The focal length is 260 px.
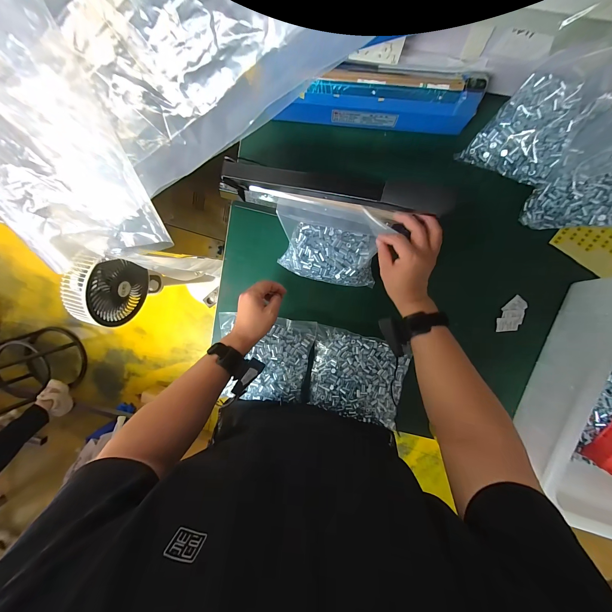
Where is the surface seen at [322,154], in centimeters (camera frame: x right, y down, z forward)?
(4.0, -37.3, 64.0)

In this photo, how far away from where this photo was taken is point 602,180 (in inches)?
17.77

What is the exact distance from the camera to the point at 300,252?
50.7cm

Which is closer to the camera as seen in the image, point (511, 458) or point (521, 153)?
point (511, 458)

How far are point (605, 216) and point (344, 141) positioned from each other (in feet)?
1.722

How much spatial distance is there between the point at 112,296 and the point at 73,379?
3.848 ft

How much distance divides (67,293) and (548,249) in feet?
3.608

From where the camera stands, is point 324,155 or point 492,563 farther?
point 324,155

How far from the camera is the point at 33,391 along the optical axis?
1446mm

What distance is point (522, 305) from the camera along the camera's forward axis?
1.873 feet

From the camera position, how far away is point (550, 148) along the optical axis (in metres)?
0.464

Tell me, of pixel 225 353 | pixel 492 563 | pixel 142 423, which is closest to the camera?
pixel 492 563

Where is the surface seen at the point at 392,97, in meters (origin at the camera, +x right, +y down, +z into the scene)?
(0.158, -0.380, 0.473)

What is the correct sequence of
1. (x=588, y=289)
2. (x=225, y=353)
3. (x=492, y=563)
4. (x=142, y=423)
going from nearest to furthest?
1. (x=492, y=563)
2. (x=142, y=423)
3. (x=225, y=353)
4. (x=588, y=289)

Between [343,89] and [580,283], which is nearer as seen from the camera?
[343,89]

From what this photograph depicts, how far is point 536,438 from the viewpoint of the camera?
1.651 ft

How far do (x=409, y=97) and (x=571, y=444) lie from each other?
66.6 cm

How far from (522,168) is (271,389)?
669 mm

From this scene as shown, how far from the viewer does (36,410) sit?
1.237m

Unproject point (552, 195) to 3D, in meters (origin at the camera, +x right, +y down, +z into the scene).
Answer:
(0.459, -0.205, 0.484)

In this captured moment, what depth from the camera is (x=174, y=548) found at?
0.600 feet

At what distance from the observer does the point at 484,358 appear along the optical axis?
59.4 centimetres

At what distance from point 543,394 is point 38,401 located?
74.88 inches
